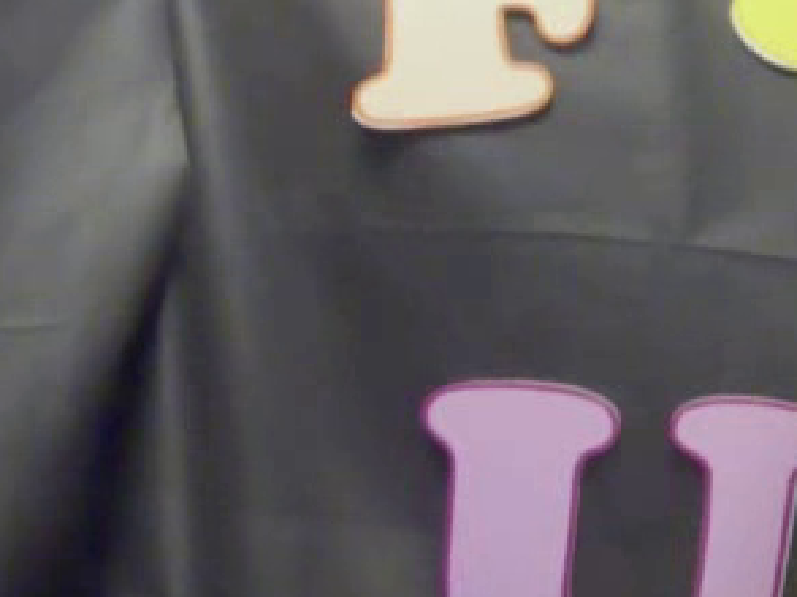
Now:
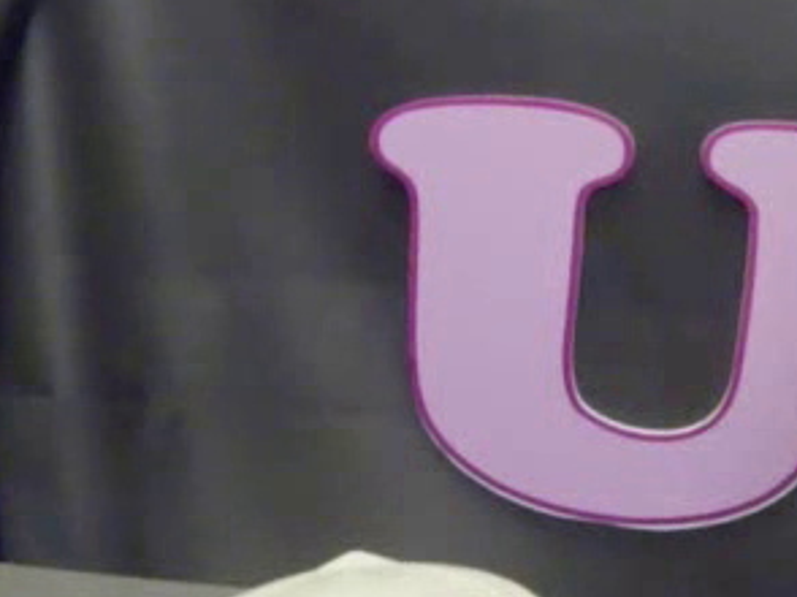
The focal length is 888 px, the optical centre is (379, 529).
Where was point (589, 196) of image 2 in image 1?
[584, 464]
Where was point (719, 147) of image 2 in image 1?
[684, 420]
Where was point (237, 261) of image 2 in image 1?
[313, 503]
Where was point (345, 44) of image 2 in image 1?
[405, 334]
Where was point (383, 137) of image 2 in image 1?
[431, 412]
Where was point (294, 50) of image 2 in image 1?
[366, 336]
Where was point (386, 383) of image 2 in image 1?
out of view
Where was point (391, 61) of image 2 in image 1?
[439, 349]
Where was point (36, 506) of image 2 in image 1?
out of view
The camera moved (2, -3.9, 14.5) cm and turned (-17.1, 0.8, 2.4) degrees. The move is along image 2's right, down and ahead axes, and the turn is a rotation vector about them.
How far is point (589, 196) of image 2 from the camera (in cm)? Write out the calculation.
In image 1: (584, 464)
Lens distortion: too large to triangulate
Depth ≈ 46.3 cm
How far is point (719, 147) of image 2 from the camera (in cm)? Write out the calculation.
In image 1: (684, 420)
Lens distortion: too large to triangulate
Depth ≈ 42.6 cm
